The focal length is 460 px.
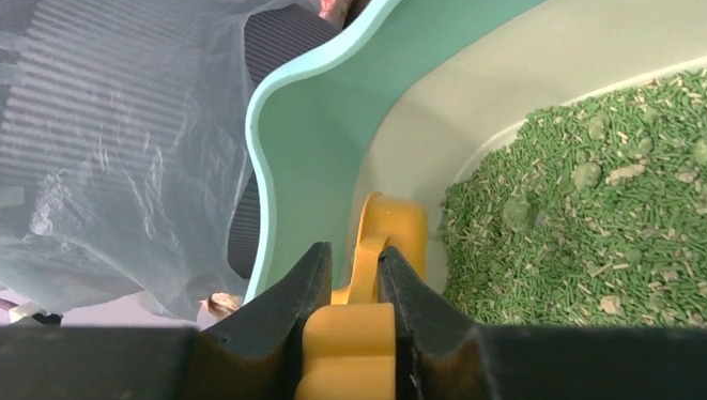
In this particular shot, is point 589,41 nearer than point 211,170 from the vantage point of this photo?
Yes

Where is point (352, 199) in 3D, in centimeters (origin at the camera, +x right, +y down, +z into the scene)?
(-0.1, 0.0, 30.5)

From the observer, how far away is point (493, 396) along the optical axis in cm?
3.8

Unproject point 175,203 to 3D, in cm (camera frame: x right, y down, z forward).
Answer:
(-10.1, 0.2, 26.4)

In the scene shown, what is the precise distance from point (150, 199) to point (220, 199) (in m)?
0.038

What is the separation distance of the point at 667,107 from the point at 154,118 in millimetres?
257

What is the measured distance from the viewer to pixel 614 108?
0.236 metres

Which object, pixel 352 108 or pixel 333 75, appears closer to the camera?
pixel 333 75

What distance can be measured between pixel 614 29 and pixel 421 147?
0.135 m

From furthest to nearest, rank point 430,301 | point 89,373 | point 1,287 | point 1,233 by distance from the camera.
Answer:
point 1,287 → point 1,233 → point 430,301 → point 89,373

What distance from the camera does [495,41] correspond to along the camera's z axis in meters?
0.232

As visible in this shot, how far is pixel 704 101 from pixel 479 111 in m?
0.121

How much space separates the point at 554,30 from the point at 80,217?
0.259 metres

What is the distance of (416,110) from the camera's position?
29.4 cm

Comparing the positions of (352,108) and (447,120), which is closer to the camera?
(352,108)

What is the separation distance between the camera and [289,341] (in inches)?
3.05

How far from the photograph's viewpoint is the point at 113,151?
0.241 meters

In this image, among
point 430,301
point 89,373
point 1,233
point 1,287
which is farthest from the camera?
point 1,287

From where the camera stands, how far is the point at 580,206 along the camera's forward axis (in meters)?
0.243

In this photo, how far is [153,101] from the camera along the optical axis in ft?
0.810

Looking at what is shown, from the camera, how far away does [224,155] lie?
265 mm

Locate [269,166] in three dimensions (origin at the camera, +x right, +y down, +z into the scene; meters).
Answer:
(-0.044, -0.018, 0.244)

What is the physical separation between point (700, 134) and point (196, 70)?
0.257 meters
